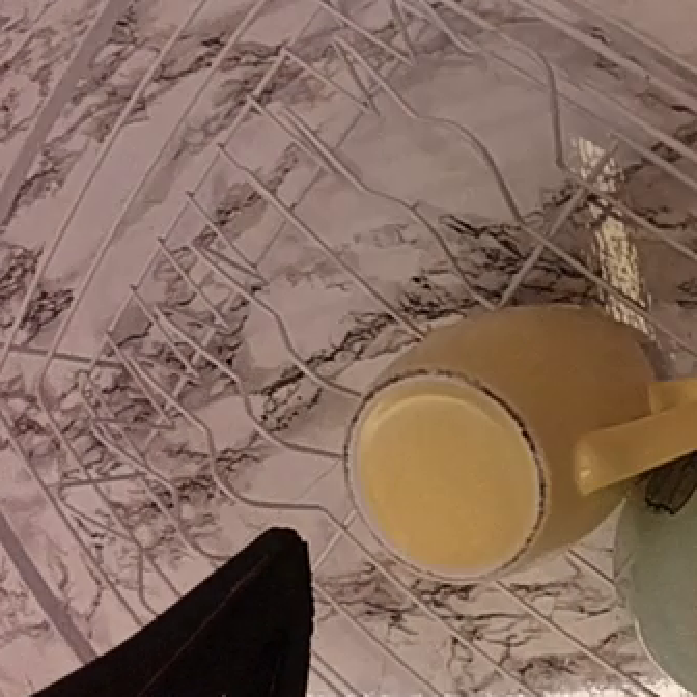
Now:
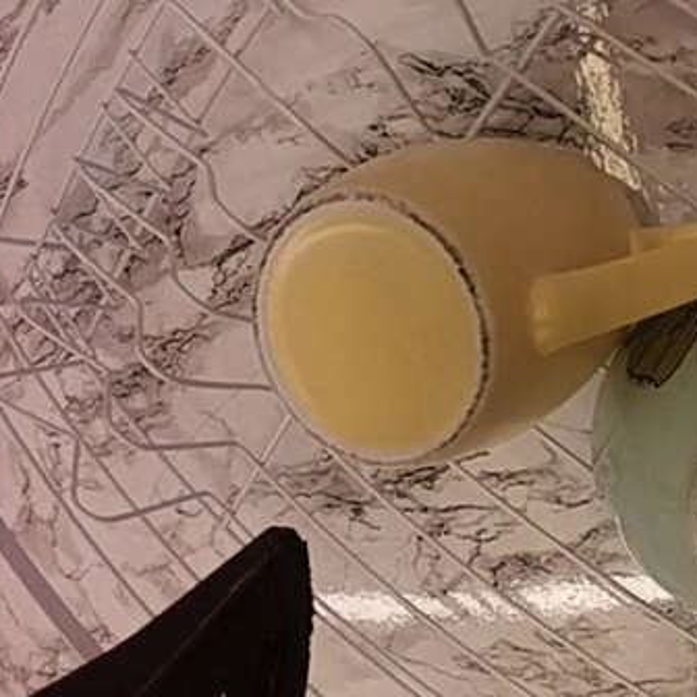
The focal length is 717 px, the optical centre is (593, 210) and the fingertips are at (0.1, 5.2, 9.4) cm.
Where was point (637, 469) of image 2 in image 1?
[654, 583]
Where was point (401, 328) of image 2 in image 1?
[480, 476]
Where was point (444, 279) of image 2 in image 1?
[511, 439]
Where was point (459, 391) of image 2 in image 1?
[520, 525]
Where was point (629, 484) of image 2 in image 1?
[647, 595]
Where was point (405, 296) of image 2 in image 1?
[482, 451]
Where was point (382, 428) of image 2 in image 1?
[455, 555]
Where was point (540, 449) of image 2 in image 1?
[566, 565]
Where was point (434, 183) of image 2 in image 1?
[497, 359]
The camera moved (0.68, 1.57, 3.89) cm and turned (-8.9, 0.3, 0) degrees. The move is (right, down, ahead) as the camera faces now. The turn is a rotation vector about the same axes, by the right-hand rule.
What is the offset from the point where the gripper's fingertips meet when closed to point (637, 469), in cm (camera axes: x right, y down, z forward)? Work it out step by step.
Same point in image 1: (654, 583)
Lens distortion: too large to triangulate
Depth by eye ≈ 18.5 cm
Right of the camera ≈ 1.2 cm
Down from the camera ≈ 7.0 cm
From the fingertips = (right, down, depth) - fingertips = (1.2, 7.0, 18.5) - (0.1, 5.2, 9.4) = (1.1, 1.8, 9.1) cm
Is that point where the fingertips would close? no
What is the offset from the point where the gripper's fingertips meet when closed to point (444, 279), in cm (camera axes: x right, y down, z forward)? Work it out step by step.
Same point in image 1: (511, 439)
Lens distortion: small
Corrected for the turn = (511, 439) rotated by (8.9, -0.3, 0) degrees = (510, 321)
Disparity in x = 510 - 444 = 66 px
Pixels from centre = 510 - 593 = -83 px
Depth = (focal length × move right - pixels from centre × move ahead) / disparity = (717 × 0.68 - (-83) × 3.89) / 66 = (487.56 - (-322.87)) / 66 = 810.43 / 66 = 12.3 cm
Right of the camera = (x - centre x) × depth / focal length = (444 - 593) × 12.3 / 717 = -2.6 cm
Down from the camera = (y - centre y) × depth / focal length = (279 - 210) × 12.3 / 717 = 1.2 cm
From the fingertips = (right, down, depth) - fingertips = (-2.6, 1.2, 12.3) - (0.1, 5.2, 9.4) = (-2.7, -4.0, 2.9) cm
Is that point where the fingertips would close? no
